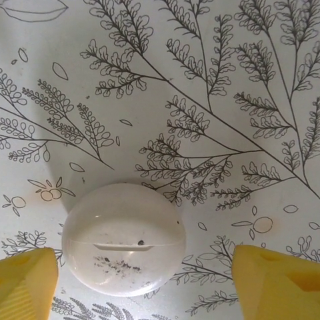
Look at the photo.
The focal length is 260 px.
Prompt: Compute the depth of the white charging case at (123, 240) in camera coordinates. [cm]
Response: Its depth is about 9.2 centimeters.

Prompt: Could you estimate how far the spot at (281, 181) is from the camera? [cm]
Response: The camera is 11.4 centimeters from the spot at (281, 181).

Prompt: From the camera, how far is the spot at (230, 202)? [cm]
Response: It's 11.6 centimeters away.

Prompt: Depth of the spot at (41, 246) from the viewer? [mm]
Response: 116 millimeters from the camera.

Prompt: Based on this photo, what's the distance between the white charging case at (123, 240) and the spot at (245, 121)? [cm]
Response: About 6.4 centimeters, straight-line.

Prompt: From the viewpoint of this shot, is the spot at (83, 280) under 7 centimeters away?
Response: nope

